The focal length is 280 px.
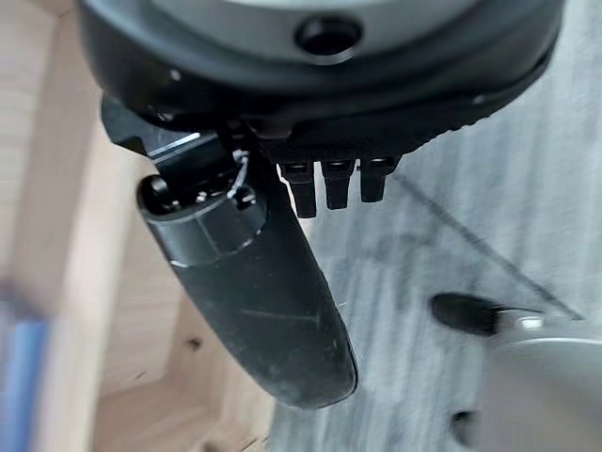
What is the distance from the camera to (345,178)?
0.132m

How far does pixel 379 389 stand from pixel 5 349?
2.022ft

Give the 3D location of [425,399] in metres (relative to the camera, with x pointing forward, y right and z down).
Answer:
(0.556, 0.246, 0.323)

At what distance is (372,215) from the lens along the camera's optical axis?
0.628 metres

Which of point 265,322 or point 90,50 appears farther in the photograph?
point 265,322

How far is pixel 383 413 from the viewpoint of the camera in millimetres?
594

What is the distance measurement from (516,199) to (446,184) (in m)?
0.117

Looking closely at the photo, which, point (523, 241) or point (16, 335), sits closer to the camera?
point (16, 335)

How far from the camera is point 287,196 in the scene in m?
0.079

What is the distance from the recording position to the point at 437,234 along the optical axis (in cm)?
56.0

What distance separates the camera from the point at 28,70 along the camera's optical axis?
1.415 feet

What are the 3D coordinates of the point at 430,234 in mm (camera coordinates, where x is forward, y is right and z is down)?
(567, 260, 0)

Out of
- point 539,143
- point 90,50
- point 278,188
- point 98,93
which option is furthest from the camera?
point 539,143

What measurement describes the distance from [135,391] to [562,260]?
87.4cm

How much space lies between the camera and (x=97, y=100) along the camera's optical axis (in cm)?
32.8

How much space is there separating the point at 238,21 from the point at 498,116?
2.106 ft

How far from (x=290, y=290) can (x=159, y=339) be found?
718 millimetres

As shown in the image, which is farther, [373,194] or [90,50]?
[373,194]

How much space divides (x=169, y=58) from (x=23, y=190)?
556 millimetres

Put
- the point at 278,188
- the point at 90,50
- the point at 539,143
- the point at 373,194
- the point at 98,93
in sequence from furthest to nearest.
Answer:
the point at 539,143
the point at 98,93
the point at 373,194
the point at 278,188
the point at 90,50

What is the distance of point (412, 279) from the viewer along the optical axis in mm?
578

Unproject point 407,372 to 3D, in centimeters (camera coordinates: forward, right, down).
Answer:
(57.5, 21.8, 27.9)

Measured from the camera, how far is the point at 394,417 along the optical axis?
22.97 inches
